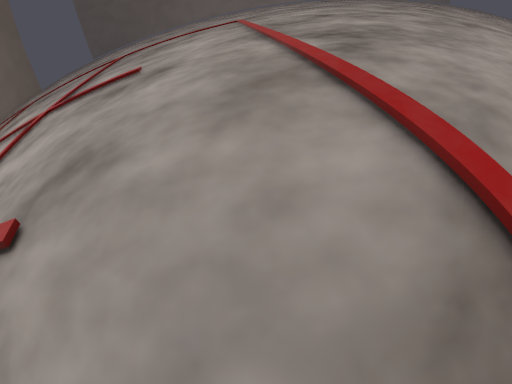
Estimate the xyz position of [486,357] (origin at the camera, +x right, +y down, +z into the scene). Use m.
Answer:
(0.106, 0.076, 0.071)

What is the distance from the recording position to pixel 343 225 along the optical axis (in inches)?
5.92

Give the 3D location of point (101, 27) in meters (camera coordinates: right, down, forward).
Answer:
(-3.282, -3.494, 4.181)

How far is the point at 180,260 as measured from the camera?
15.3cm

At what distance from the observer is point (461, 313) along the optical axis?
0.09 m

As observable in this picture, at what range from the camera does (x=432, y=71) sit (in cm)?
32.7

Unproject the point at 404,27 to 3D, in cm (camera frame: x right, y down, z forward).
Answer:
(51.6, -57.1, 69.3)

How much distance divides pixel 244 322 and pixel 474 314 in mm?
116

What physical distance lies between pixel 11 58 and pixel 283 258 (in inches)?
163.66

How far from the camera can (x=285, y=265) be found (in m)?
0.14

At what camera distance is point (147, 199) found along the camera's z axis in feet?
0.68

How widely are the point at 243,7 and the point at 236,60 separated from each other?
5.33m

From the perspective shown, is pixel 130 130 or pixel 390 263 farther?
pixel 130 130

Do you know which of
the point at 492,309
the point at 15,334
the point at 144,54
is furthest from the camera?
the point at 144,54

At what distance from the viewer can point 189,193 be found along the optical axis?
20.1cm

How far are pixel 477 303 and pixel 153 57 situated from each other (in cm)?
120.9

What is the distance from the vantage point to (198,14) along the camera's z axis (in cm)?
448.3

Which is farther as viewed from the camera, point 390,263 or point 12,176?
point 12,176

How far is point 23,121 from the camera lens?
917 millimetres

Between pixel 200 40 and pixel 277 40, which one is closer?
pixel 277 40

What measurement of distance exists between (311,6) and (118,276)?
2.76 meters

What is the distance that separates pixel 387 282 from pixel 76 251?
0.716 ft

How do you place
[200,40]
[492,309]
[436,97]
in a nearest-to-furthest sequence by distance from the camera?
[492,309] < [436,97] < [200,40]
